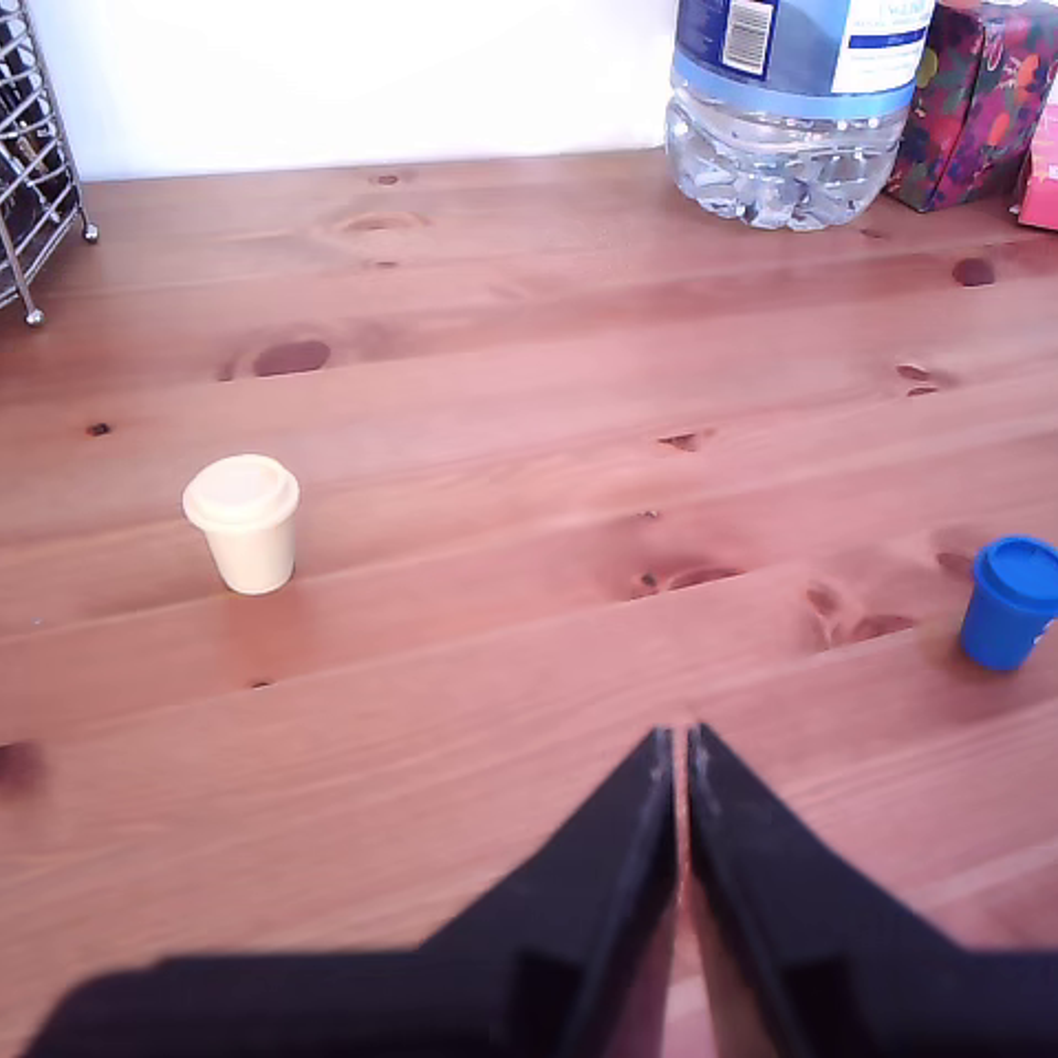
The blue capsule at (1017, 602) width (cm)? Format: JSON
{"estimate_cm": 3.3}
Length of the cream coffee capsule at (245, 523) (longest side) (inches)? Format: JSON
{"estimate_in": 2.0}
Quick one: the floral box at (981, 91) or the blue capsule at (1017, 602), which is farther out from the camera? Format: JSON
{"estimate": "floral box"}
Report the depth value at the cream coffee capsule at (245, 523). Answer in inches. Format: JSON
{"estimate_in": 13.2}
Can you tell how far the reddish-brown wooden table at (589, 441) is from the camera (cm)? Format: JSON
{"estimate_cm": 45.6}
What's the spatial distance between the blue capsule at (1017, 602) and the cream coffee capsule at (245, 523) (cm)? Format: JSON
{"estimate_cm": 26.5}
